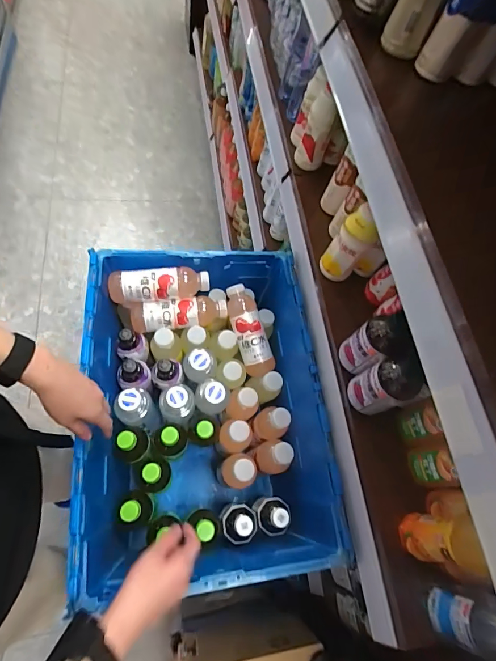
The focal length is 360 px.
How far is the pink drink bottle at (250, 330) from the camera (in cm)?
80.0
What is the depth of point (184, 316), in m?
0.754
